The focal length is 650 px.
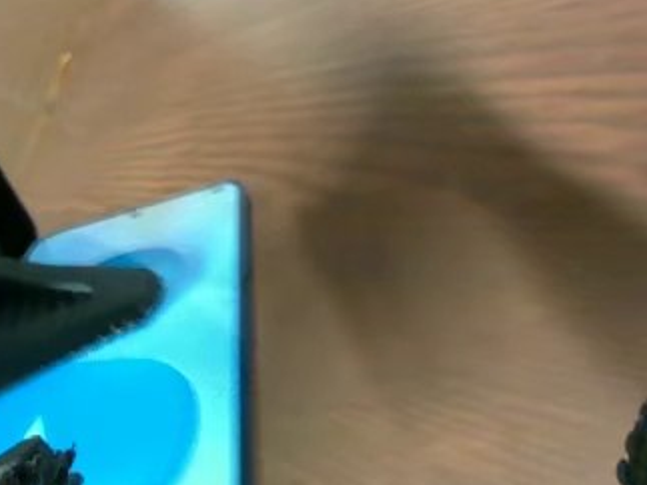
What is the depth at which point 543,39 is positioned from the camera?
0.910 feet

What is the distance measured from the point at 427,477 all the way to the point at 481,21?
20.7cm

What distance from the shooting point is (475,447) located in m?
0.241

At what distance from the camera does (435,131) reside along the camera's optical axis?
30.7 centimetres

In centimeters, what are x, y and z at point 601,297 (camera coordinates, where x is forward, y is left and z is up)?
(22.4, -9.6, -1.9)

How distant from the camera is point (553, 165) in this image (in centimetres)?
25.5

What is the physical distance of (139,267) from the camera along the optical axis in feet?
0.564

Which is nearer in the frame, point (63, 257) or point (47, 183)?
point (63, 257)

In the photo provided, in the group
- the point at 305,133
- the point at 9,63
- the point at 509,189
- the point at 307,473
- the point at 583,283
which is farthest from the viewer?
the point at 9,63

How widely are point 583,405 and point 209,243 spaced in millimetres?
136

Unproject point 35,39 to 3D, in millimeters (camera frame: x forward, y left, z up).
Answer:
(791, 353, 249)

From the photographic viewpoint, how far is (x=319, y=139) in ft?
1.223

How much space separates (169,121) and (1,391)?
41.2 cm

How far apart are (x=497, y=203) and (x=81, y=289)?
0.171 meters

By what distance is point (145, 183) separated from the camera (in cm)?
53.1

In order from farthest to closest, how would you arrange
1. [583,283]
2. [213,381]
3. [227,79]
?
[227,79] > [583,283] > [213,381]

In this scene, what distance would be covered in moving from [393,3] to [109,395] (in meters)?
0.289

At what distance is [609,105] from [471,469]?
0.146 meters

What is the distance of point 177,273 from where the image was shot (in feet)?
0.558

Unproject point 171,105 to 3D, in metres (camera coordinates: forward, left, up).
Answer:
(0.544, 0.127, 0.115)

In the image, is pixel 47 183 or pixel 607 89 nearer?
pixel 607 89

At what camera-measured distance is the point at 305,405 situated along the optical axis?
0.314 meters

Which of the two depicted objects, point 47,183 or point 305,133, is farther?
point 47,183
